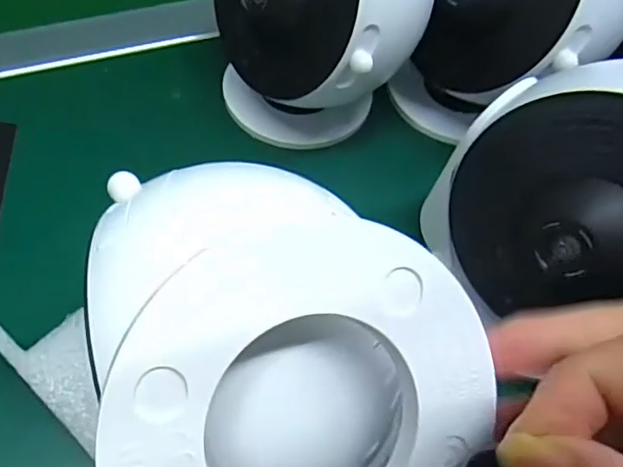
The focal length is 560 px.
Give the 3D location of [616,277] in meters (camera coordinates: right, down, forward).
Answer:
(0.098, 0.014, 0.197)

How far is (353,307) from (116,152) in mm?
223

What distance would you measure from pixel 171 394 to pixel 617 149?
15.9cm

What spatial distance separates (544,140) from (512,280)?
5.5 cm

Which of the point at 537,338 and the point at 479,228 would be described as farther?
the point at 479,228

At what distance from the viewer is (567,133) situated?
0.198m

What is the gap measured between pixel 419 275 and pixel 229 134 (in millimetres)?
211

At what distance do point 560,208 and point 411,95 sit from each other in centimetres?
14.5

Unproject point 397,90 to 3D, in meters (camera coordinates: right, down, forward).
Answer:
(0.049, -0.084, 0.335)

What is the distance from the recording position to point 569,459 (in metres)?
0.110

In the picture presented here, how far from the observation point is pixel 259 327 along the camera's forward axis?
112 mm

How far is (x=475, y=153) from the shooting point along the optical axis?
0.221m

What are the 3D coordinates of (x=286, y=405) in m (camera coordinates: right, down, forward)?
(-0.006, 0.040, 0.134)

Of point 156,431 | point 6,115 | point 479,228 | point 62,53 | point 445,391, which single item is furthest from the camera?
point 62,53

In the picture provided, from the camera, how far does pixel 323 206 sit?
156 millimetres

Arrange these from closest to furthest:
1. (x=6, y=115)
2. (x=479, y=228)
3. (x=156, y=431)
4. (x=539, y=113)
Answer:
(x=156, y=431) → (x=539, y=113) → (x=479, y=228) → (x=6, y=115)

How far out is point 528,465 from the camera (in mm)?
113

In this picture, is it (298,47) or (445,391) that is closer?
(445,391)

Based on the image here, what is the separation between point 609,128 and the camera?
0.188 m

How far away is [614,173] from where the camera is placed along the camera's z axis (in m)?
0.191

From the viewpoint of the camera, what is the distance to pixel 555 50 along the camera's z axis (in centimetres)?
25.0

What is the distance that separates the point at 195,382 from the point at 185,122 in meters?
0.231

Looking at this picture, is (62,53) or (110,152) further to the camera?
(62,53)
